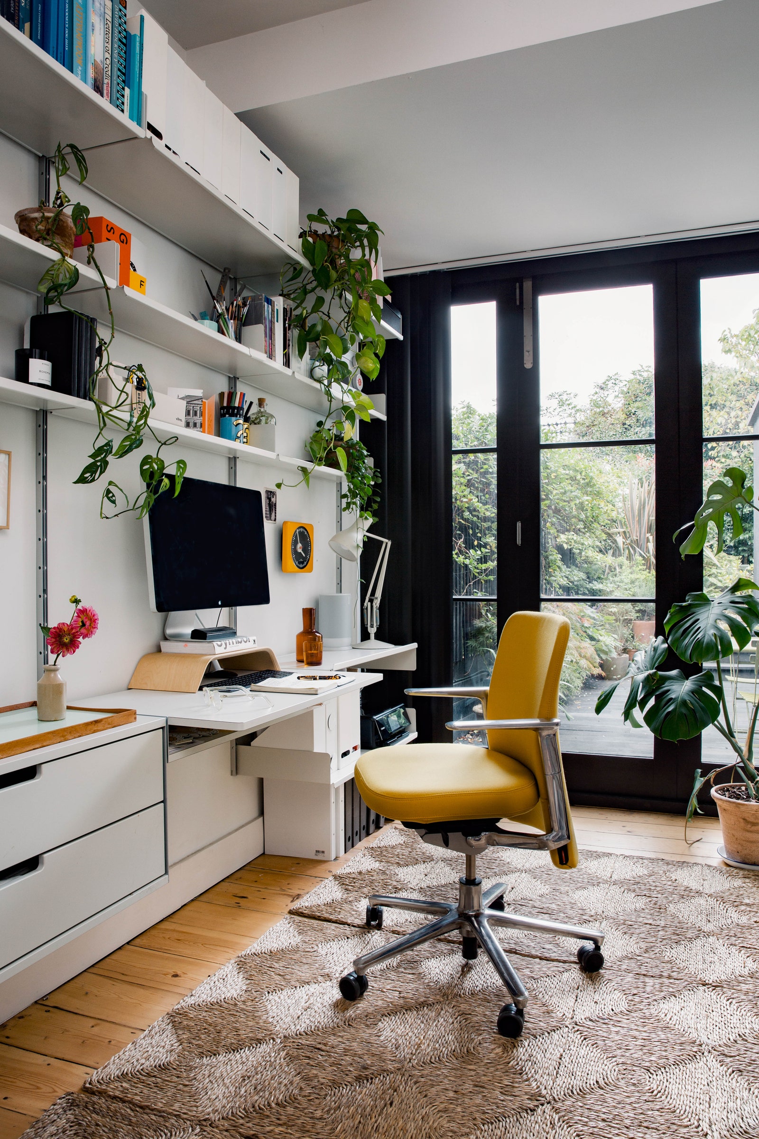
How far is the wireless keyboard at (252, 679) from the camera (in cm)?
244.7
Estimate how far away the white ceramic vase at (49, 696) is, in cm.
171.4
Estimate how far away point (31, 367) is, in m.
1.79
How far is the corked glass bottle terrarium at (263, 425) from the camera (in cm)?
275.4
